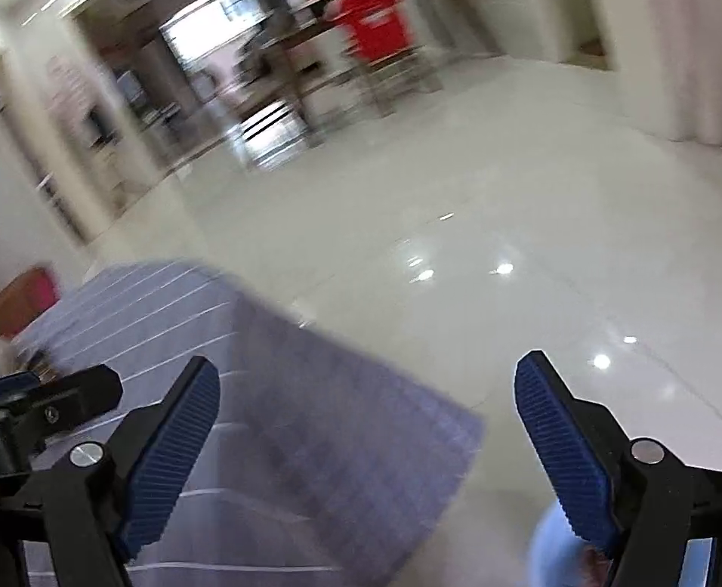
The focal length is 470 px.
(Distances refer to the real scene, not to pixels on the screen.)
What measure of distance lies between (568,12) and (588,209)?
159.6 centimetres

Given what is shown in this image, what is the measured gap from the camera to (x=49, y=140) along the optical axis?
3344 millimetres

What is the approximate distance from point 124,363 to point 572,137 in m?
1.781

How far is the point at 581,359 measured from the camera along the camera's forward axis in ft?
3.103

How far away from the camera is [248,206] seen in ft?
8.400

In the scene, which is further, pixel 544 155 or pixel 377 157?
pixel 377 157

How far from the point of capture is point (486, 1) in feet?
8.046

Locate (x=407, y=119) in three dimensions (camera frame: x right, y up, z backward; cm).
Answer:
(26.7, 99.4, -252.8)

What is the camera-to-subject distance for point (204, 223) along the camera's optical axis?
8.806 ft

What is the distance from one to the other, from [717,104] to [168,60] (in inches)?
193.77

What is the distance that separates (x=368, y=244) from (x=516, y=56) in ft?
6.071

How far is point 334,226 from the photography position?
1.912 metres

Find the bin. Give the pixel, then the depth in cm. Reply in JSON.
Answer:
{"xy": [561, 570], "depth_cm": 54.2}

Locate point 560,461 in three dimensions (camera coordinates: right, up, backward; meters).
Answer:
(0.041, -0.036, -0.086)

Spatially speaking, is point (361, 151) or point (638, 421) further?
point (361, 151)

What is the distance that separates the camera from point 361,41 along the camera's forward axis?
95.05 inches

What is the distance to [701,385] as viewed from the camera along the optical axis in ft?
2.414
